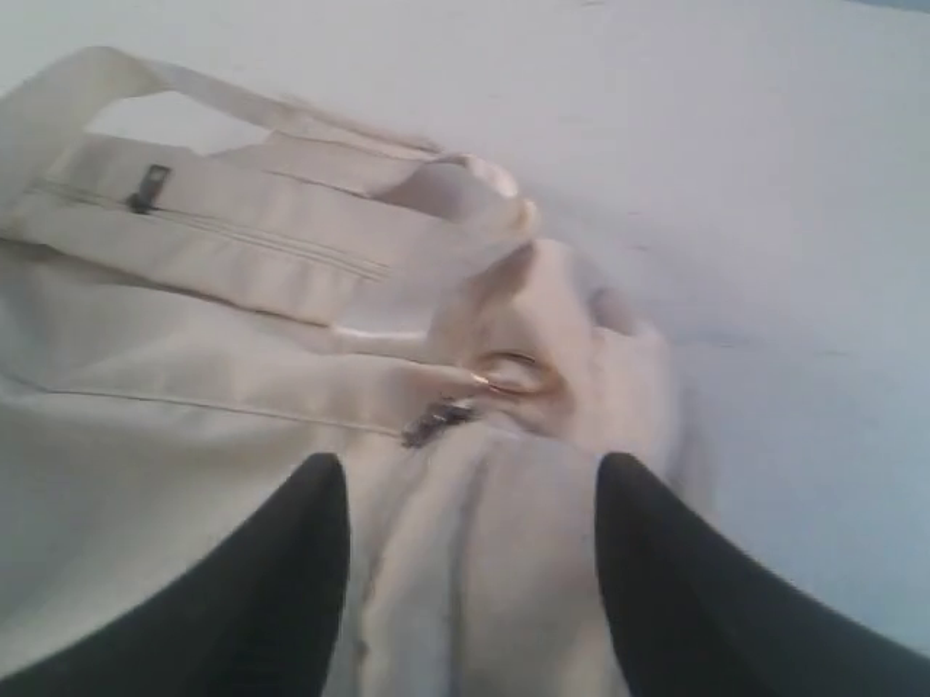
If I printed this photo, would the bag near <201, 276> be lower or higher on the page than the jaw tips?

The bag near <201, 276> is higher in the photo.

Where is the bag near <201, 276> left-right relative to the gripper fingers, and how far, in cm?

The lateral move that lines the hand up with the bag near <201, 276> is 12.3cm to the left.

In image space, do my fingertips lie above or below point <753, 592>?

In the picture, the fingertips are above point <753, 592>.

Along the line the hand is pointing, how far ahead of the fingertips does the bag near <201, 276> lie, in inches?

Looking down the gripper's axis, the fingertips are behind the bag near <201, 276> by 8.9in.

